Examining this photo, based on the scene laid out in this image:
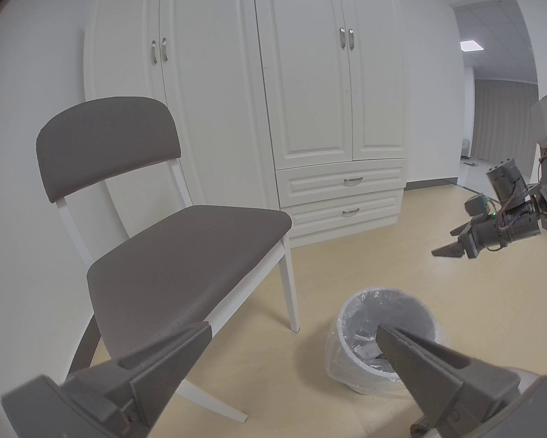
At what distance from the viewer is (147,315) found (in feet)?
0.597

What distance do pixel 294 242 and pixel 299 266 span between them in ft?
0.590

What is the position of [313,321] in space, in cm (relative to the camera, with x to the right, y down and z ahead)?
(14.0, 36.7, 58.3)

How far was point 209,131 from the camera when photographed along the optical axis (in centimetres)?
70.9

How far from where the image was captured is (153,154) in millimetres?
456

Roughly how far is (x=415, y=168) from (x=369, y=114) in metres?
1.268

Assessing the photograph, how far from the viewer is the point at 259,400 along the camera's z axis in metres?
0.364

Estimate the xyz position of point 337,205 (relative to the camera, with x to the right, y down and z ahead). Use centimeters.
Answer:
(34.1, -7.6, 94.9)

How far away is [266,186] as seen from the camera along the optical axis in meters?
0.846

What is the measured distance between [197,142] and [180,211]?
359 millimetres

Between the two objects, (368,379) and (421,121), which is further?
(421,121)

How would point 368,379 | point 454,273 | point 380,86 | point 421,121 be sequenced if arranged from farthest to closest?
point 421,121 > point 380,86 > point 454,273 > point 368,379

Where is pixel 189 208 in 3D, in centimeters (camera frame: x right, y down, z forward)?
(-25.5, -3.5, 53.4)

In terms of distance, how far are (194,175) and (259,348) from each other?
731mm

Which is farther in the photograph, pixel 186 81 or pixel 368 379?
pixel 186 81

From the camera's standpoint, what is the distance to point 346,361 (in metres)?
0.265

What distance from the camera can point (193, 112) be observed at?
2.187ft

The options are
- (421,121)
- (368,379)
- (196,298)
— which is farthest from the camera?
(421,121)

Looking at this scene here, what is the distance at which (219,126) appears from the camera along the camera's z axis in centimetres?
70.9

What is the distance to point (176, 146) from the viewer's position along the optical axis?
0.513 metres

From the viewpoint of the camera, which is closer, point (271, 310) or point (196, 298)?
point (196, 298)

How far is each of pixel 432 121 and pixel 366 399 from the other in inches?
90.61

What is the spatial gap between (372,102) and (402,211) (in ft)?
2.948
